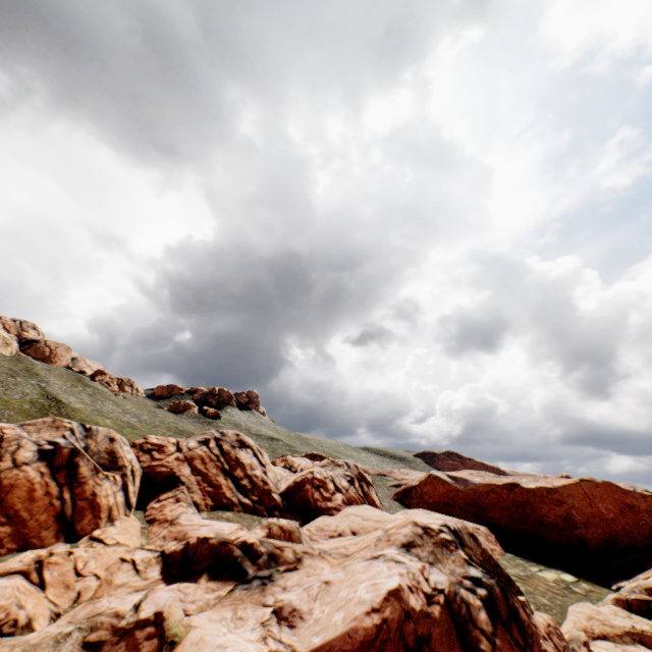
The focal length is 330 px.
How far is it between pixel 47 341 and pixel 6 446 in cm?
6856

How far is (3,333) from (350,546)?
276 ft

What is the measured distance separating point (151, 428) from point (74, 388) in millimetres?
17731

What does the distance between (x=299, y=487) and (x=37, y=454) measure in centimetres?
2318

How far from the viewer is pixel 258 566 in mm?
19359

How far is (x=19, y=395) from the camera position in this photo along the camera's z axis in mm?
46781

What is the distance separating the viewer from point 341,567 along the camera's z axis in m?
18.3

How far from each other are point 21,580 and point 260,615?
1085 cm

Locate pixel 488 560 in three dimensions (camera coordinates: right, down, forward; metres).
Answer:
(9.97, 14.41, 20.00)

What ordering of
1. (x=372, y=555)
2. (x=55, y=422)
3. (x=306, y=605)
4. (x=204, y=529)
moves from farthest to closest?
(x=55, y=422) > (x=204, y=529) > (x=372, y=555) > (x=306, y=605)

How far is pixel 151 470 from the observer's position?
101 feet

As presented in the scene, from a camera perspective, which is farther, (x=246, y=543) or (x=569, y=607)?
(x=569, y=607)

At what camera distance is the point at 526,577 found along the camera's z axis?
32.0 m

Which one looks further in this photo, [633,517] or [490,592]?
[633,517]

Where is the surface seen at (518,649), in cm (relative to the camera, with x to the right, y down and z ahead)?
(864, 1456, 1467)

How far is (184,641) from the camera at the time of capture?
13398 mm

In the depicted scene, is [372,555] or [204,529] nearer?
[372,555]

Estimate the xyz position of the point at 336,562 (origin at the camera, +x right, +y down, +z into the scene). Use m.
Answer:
(0.65, 14.34, 19.73)

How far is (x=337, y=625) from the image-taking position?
12.9 metres

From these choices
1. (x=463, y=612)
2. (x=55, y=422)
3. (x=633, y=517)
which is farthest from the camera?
(x=633, y=517)

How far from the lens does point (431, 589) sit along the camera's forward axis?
15.2m

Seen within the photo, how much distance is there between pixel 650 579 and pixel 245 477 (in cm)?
3739

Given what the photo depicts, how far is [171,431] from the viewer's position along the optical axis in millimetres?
58750
